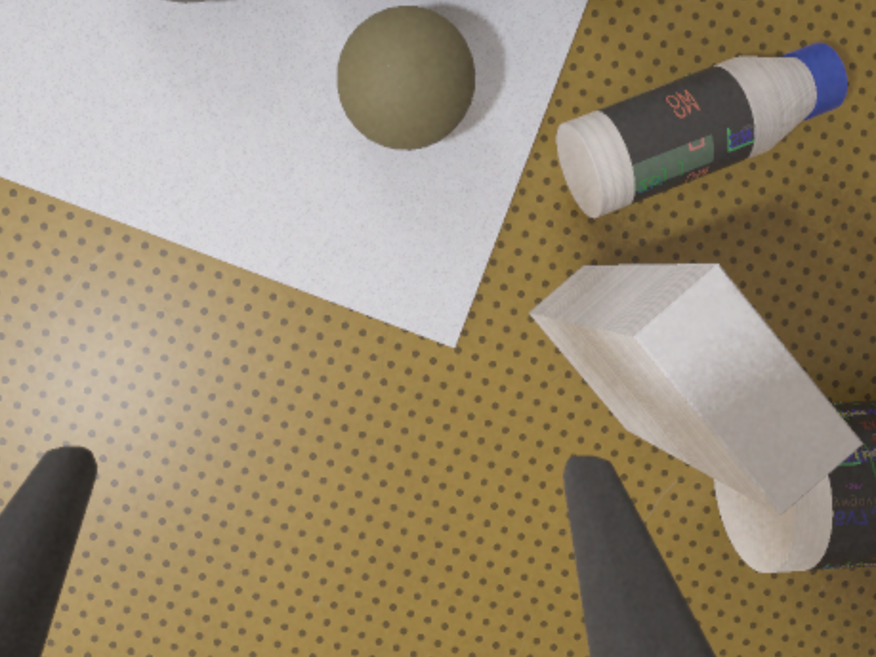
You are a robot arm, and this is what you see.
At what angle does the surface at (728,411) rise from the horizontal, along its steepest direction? Approximately 0 deg.
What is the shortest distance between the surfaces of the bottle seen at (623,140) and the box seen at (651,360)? Approximately 20 millimeters.
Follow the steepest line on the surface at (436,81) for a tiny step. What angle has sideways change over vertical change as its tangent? Approximately 66 deg.
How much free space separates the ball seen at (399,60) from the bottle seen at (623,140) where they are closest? Approximately 41 millimeters.
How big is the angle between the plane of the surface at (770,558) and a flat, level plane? Approximately 89 deg.
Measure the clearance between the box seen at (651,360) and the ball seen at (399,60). Approximately 84 millimeters.
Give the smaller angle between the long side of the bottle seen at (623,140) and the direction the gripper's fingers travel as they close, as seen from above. Approximately 22 deg.
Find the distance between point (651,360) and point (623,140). Approximately 122 millimeters.
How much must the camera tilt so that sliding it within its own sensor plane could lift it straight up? Approximately 82 deg.
